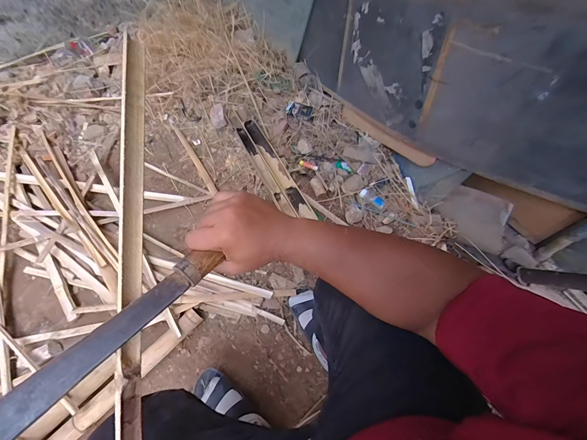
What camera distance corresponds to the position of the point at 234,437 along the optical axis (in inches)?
15.29

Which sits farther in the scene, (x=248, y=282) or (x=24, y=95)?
(x=24, y=95)

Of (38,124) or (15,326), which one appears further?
(38,124)

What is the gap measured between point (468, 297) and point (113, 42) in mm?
2001

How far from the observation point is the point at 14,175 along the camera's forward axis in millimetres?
1056

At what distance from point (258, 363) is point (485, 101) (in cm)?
95.6

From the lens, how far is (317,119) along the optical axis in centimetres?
115.3

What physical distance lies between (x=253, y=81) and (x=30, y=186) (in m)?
0.987

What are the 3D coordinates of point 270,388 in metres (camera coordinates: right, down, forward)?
(-0.060, 0.448, 0.746)

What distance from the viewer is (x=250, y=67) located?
1317 mm

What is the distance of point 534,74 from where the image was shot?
23.94 inches

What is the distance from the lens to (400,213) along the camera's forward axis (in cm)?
93.9

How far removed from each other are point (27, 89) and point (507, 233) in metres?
2.085

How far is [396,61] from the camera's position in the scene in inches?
33.33

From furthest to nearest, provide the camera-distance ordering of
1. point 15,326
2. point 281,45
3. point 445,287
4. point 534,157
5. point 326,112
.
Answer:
1. point 281,45
2. point 326,112
3. point 15,326
4. point 534,157
5. point 445,287

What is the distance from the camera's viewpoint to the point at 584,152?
703 millimetres

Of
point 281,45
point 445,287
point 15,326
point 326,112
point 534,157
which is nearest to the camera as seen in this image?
point 445,287

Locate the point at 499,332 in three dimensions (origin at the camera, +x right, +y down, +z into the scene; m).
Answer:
(0.193, 0.106, 0.264)

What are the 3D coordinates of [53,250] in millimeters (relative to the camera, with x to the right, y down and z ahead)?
(-785, 100, 919)

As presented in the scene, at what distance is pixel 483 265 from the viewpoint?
86.1 cm

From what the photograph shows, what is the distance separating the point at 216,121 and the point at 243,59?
382 mm

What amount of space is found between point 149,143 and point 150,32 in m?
0.480
